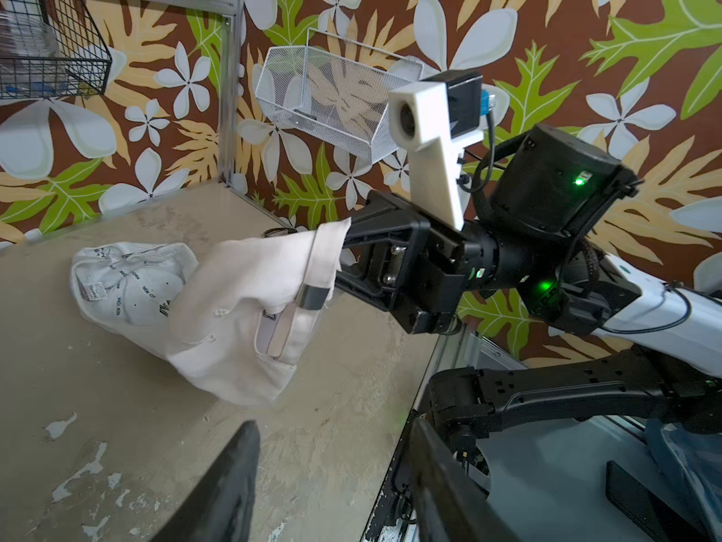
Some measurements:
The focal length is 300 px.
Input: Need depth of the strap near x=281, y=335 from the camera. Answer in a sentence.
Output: The camera is 7.4 in from the strap near x=281, y=335.
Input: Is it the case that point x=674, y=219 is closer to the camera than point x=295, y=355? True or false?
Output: false
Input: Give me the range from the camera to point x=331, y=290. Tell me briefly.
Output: Roughly 7.3 in from the viewpoint.
